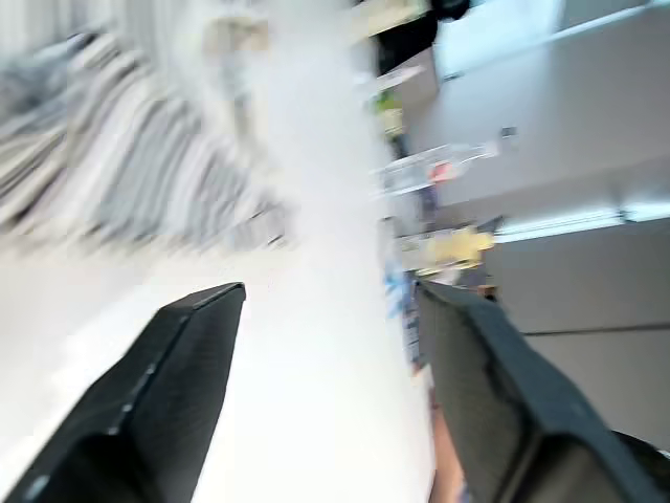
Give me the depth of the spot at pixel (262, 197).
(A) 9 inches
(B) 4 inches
(A) 9 inches

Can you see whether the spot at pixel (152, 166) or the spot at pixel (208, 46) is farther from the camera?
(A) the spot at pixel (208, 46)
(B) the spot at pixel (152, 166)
(A) the spot at pixel (208, 46)

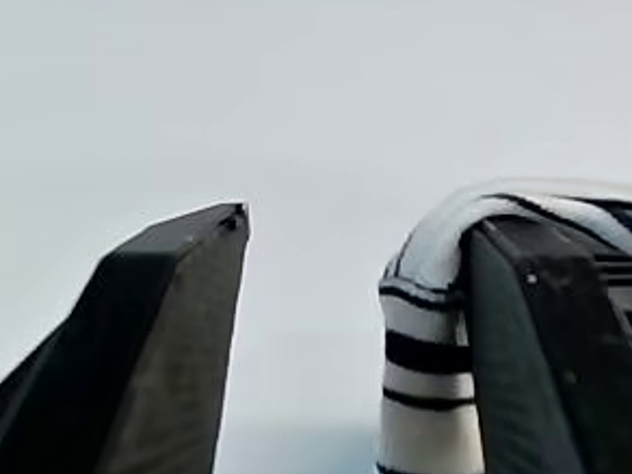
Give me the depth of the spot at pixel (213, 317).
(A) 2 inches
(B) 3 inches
(B) 3 inches

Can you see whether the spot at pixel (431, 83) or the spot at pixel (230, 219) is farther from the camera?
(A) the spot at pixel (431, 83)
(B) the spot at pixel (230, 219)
(A) the spot at pixel (431, 83)

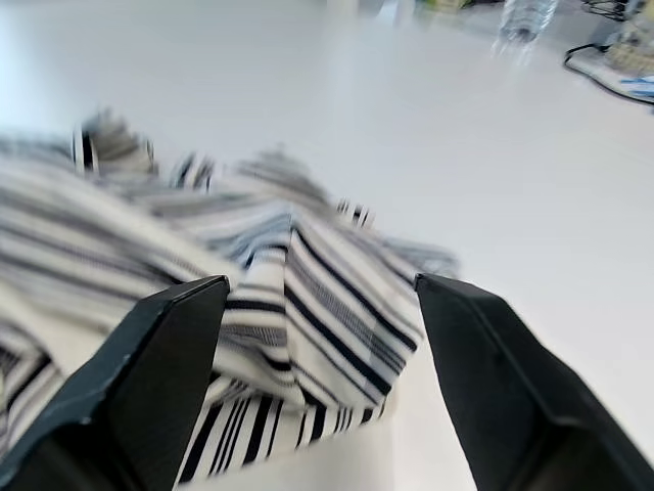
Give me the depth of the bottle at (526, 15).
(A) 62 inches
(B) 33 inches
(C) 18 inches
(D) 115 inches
(C) 18 inches

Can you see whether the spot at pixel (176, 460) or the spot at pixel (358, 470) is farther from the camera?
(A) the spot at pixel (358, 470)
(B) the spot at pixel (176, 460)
(A) the spot at pixel (358, 470)

